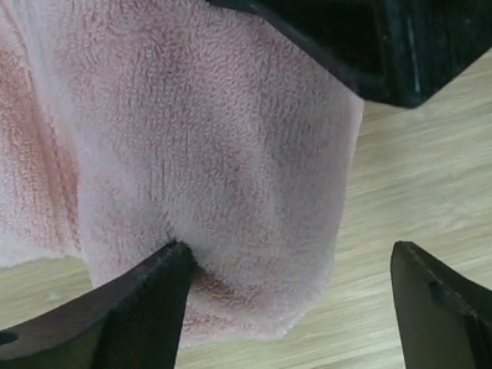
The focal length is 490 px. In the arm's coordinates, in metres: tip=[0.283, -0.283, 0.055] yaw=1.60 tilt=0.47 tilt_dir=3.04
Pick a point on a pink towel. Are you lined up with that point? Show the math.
Pink towel: at (101, 117)
Going straight down, the gripper lands at: (294, 252)
Offset right in the image: about -0.049 m
Offset up in the image: about 0.045 m
Image right, in the arm's axes = (cos(yaw), sin(yaw)) = (cos(1.60), sin(1.60)) = (-0.029, 1.000)
Image up, in the arm's axes = (-sin(yaw), cos(yaw)) = (-1.000, -0.029)
Move = offset right * image right + offset up * image up = -0.049 * (-0.029, 1.000) + 0.045 * (-1.000, -0.029) = (-0.044, -0.050) m
Target = tip + move = (0.283, -0.283) + (-0.044, -0.050) = (0.239, -0.333) m
Distance to move = sqrt((-0.044)^2 + (-0.050)^2) = 0.067 m
Lined up (within 0.02 m)? 0.067 >= 0.02, so no
